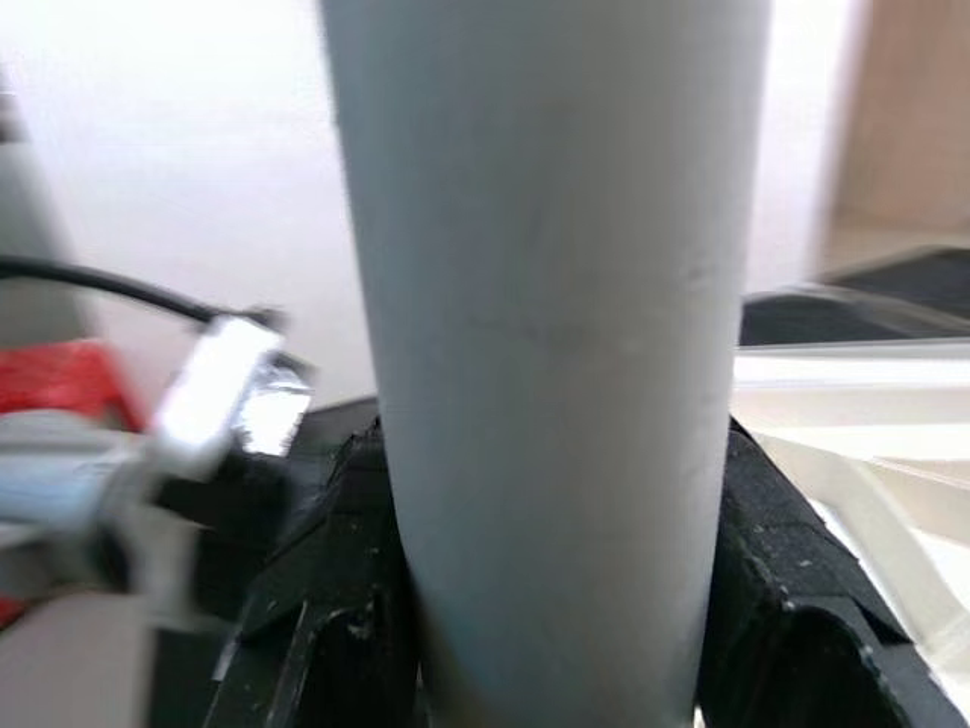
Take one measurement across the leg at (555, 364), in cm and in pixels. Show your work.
Physical span ≈ 3.3 cm
Endpoints: (375, 364), (732, 364)
Apparent span = 732 - 375 = 357 px
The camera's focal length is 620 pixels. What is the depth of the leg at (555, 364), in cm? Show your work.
Distance = focal length * physical span / apparent span = 620 * 3.3 / 357 = 5.7 cm
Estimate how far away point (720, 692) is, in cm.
6.3
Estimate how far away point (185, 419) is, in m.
0.123
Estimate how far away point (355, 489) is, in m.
0.069
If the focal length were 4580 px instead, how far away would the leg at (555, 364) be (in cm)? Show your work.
Distance = focal length * physical span / apparent span = 4580 * 3.3 / 357 = 42.3 cm
